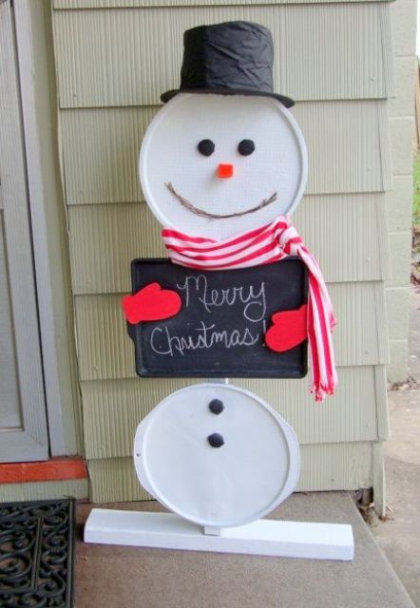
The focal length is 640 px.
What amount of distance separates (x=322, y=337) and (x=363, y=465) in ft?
2.30

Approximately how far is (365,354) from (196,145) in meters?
0.88

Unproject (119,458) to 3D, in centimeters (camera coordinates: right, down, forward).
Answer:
(-30, 50, 207)

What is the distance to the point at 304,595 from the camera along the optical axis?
166 centimetres

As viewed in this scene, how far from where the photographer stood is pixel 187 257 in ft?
5.32

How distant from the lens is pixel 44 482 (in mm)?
2084

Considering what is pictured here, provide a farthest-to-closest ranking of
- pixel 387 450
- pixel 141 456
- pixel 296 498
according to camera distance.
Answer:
pixel 387 450 > pixel 296 498 > pixel 141 456

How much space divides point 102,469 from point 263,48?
1366 millimetres

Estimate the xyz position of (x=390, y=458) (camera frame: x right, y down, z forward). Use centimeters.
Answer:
(71, 60, 249)

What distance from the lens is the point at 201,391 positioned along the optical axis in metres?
1.74

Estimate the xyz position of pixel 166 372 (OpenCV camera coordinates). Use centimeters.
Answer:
(-12, 18, 170)

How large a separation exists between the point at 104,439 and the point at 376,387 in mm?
893

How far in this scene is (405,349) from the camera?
313cm

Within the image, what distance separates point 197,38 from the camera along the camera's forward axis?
151cm

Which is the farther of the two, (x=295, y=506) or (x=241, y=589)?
(x=295, y=506)

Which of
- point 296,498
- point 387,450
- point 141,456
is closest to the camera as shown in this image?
point 141,456

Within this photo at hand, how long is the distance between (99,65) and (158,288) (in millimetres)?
692

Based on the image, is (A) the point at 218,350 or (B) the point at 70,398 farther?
(B) the point at 70,398

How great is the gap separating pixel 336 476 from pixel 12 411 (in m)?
1.09

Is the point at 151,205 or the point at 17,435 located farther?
the point at 17,435

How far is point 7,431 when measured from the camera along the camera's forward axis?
205 centimetres

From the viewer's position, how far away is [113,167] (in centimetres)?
189

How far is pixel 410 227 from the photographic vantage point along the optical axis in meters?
2.98
